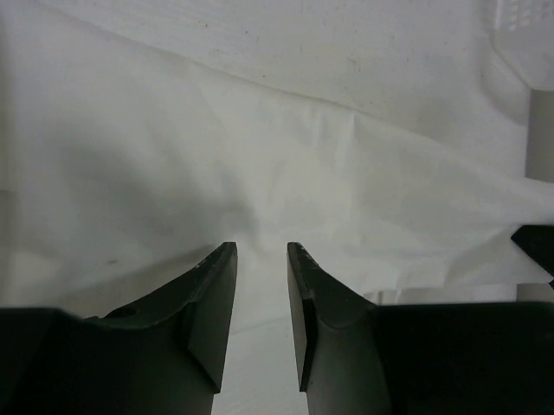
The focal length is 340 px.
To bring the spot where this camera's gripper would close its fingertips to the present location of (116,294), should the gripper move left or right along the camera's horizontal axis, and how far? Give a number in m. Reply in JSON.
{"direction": "left", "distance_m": 0.058}

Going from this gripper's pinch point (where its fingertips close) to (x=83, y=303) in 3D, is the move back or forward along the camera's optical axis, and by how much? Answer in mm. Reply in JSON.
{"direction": "back", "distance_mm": 22}

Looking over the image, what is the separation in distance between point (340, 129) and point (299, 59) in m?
0.05

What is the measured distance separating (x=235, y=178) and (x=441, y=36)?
0.877 ft

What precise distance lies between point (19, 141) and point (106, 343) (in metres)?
0.10

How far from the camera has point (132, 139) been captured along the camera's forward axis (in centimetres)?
13.5

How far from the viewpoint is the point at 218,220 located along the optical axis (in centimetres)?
16.5

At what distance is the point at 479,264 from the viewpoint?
25.3cm

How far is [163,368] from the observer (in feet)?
0.20

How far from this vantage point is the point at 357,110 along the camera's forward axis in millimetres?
229

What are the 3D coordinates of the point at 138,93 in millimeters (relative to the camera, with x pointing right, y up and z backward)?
(-53, 48, -134)

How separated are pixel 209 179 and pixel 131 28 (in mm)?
68

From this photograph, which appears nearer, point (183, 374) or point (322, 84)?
point (183, 374)

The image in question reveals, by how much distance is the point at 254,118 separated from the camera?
174 mm

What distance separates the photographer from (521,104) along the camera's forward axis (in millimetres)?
504

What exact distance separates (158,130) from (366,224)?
15.3 centimetres

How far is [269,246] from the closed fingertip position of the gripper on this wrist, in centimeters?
3.9

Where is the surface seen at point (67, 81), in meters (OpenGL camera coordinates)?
(-0.072, 0.046, -0.118)

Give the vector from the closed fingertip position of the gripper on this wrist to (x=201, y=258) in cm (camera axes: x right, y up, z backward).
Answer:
(-2.8, -0.6, -1.1)

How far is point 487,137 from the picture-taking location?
415mm

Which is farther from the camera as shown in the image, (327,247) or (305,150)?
(327,247)

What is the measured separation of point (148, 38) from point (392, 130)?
167 mm

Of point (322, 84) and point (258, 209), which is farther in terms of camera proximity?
point (322, 84)

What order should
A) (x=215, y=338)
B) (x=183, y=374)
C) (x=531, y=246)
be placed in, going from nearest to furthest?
(x=183, y=374)
(x=215, y=338)
(x=531, y=246)

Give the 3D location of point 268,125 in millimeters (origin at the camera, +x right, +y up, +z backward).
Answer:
(-1, 46, -180)

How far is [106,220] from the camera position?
0.429ft

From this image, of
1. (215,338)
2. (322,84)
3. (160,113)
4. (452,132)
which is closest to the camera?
(215,338)
